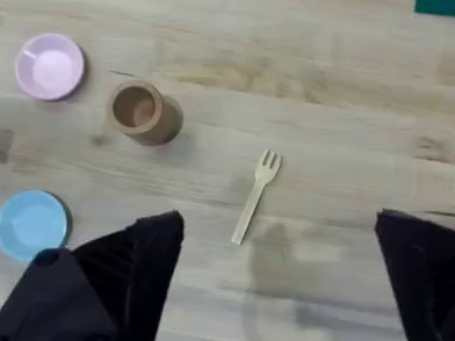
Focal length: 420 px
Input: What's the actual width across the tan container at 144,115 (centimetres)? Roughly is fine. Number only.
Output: 8
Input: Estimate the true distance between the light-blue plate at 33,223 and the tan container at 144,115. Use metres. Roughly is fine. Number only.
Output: 0.18
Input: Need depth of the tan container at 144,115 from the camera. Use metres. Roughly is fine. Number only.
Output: 0.47
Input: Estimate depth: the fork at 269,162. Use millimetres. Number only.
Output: 482
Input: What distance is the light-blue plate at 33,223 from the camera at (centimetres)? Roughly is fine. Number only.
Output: 48
